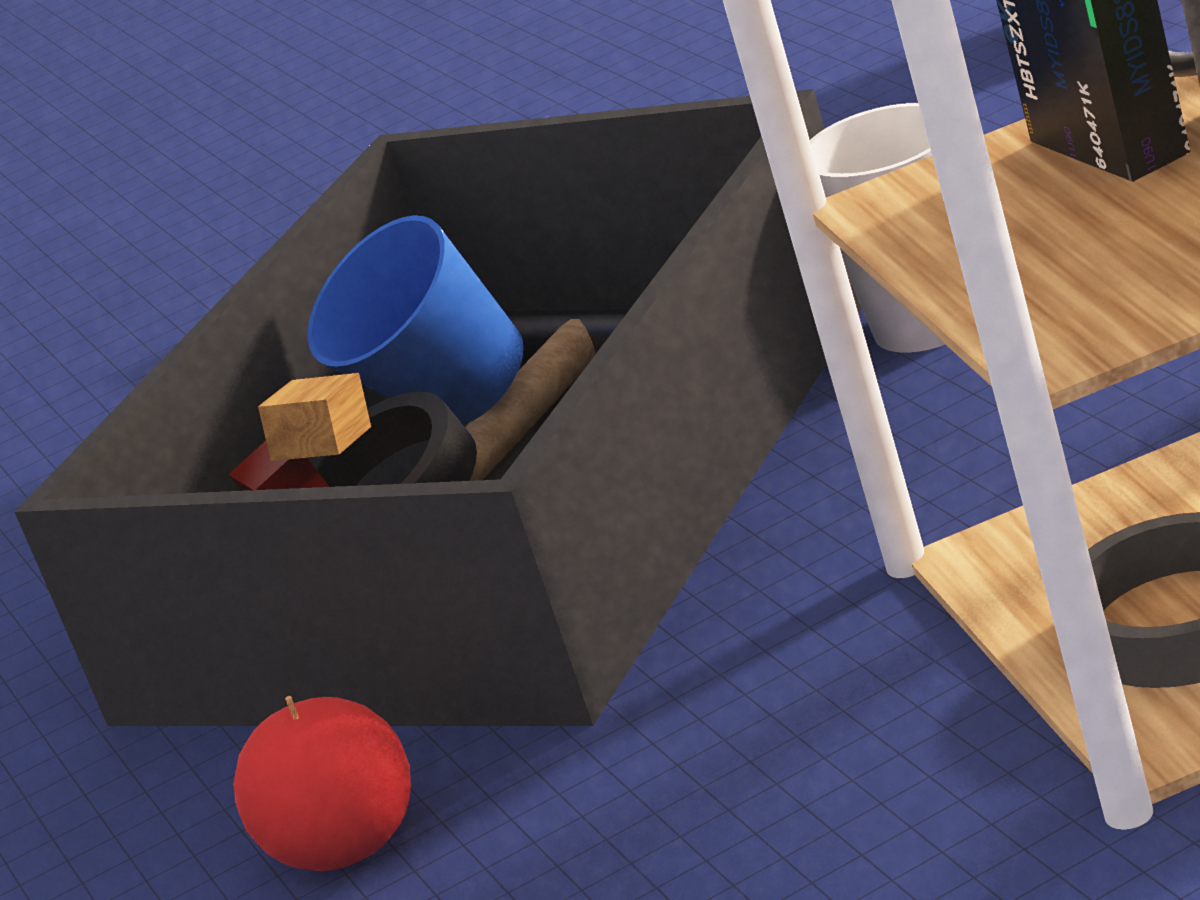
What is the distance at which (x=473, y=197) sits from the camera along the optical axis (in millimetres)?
1674

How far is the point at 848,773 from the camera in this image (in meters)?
1.245

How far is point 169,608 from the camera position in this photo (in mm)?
1395

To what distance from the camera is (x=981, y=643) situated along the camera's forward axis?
1.292 metres

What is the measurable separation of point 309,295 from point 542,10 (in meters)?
0.615

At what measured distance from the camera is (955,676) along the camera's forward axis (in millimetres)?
1284

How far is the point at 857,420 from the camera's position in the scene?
4.357 feet

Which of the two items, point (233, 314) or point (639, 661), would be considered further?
point (233, 314)

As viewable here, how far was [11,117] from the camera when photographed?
2.298 m

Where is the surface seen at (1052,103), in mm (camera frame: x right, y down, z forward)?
(183, -140, 1248)

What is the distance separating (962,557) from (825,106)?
57.0cm

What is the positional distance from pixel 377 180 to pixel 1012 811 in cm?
62.1

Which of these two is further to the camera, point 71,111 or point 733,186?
point 71,111

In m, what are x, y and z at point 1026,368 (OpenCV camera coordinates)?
(0.148, -0.028, 1.072)

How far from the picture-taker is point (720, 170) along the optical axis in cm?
160.3

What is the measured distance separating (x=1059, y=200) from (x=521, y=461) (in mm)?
250
